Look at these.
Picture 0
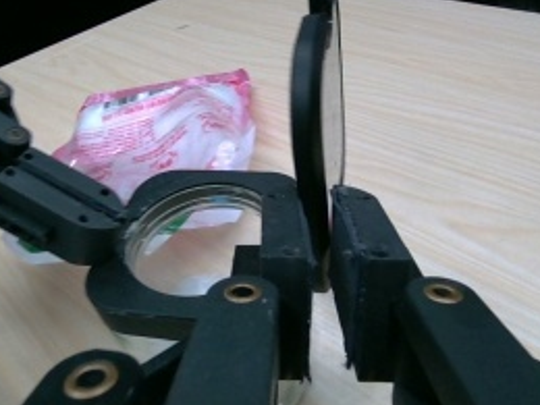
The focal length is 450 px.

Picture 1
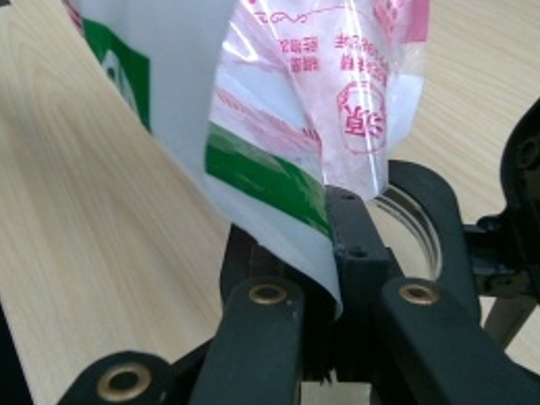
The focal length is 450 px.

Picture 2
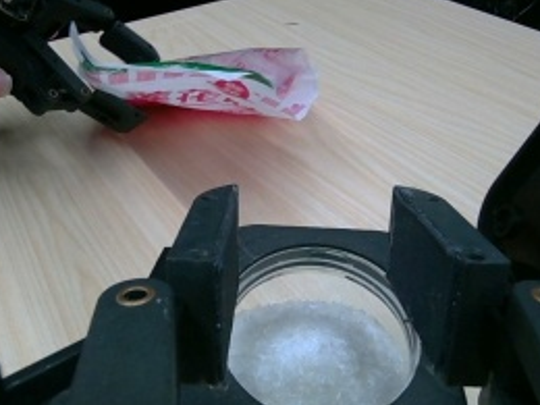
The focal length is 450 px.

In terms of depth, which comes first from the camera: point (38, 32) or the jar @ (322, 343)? the jar @ (322, 343)
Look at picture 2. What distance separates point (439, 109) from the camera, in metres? about 0.371 m
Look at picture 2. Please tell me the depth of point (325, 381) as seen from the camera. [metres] about 0.141 m
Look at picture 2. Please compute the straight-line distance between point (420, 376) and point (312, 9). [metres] about 0.504 m
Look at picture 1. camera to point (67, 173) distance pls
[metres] about 0.270 m
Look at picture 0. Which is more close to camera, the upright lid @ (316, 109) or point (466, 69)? the upright lid @ (316, 109)
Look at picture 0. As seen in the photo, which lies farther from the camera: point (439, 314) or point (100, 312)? point (100, 312)
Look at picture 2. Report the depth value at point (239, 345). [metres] about 0.152 m
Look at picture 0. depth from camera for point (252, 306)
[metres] about 0.068 m
